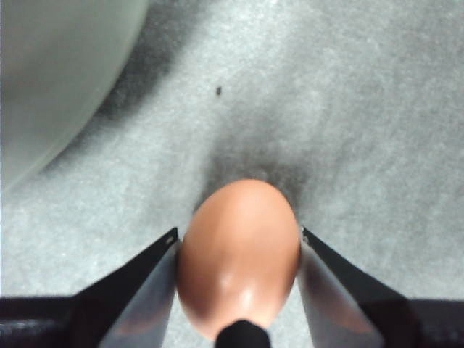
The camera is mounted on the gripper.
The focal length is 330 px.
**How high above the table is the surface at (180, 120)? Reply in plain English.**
The surface at (180, 120) is 0.0cm above the table.

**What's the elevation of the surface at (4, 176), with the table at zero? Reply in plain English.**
Relative to the table, the height of the surface at (4, 176) is 4.4cm.

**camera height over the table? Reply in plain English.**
The camera is 14.1cm above the table.

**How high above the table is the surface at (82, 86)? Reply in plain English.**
Measured up from the table, the surface at (82, 86) is at 3.9cm.

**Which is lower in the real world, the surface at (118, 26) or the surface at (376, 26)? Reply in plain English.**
The one that's lower is the surface at (376, 26).

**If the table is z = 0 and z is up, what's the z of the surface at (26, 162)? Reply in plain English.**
Relative to the table, the height of the surface at (26, 162) is 4.2cm.

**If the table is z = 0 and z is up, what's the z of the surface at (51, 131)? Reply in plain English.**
Relative to the table, the height of the surface at (51, 131) is 4.2cm.

